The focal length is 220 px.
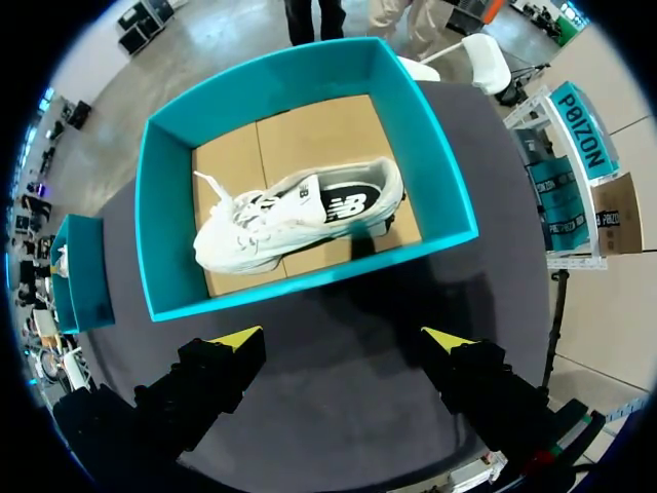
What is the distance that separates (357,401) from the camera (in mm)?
310

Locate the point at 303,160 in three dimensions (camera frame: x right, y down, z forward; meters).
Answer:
(-0.062, -0.145, 0.315)

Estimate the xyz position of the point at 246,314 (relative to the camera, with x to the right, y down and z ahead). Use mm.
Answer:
(-153, 99, 312)

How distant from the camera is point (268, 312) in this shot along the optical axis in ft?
1.025

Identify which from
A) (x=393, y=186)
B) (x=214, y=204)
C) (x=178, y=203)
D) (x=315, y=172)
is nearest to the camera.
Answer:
(x=393, y=186)

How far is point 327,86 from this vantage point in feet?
0.920

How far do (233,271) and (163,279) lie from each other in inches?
4.08

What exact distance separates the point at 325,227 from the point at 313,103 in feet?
0.871

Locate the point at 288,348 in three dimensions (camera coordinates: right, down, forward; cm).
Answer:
(-8.5, 15.2, 31.1)

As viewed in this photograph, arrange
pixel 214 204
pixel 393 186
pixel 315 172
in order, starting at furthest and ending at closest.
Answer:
pixel 214 204 > pixel 315 172 > pixel 393 186

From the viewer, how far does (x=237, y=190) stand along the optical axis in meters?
0.313

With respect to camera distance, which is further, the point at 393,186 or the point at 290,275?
the point at 290,275

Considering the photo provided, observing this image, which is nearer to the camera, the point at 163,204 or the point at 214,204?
the point at 163,204

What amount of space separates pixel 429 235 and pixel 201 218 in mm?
363

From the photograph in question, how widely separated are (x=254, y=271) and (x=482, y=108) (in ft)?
1.869

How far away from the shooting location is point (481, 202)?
0.322 metres

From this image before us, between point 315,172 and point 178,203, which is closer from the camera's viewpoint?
point 315,172

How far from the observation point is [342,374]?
311 millimetres

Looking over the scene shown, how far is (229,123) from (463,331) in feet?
1.791

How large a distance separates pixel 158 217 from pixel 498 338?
0.605m

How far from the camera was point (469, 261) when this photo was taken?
1.044 feet

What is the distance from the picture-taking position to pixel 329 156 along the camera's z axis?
316 mm

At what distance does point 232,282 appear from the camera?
307mm
